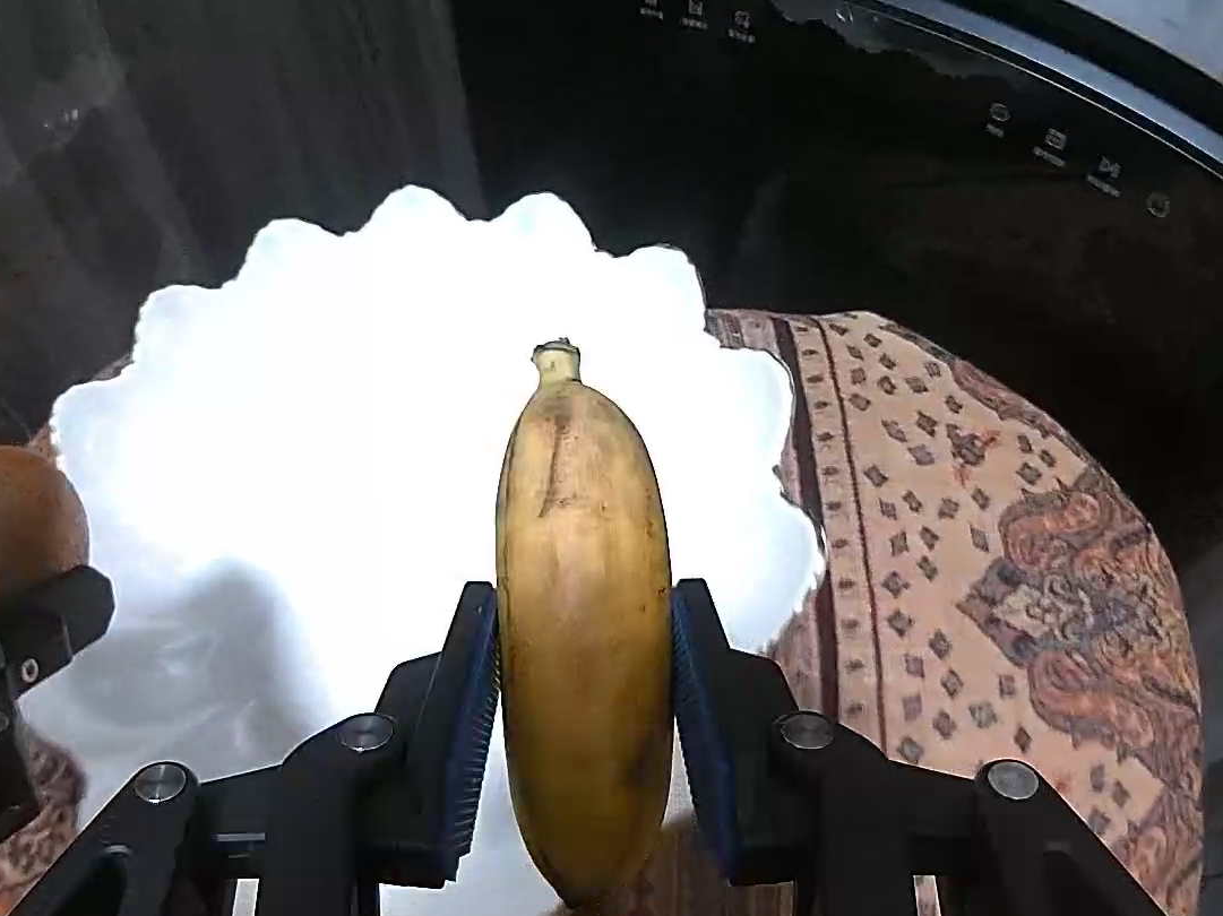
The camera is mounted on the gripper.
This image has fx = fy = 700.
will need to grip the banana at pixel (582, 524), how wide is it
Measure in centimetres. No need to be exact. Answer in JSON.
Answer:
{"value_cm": 3}
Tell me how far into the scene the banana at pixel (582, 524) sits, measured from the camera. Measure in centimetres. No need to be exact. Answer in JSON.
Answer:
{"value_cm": 11}
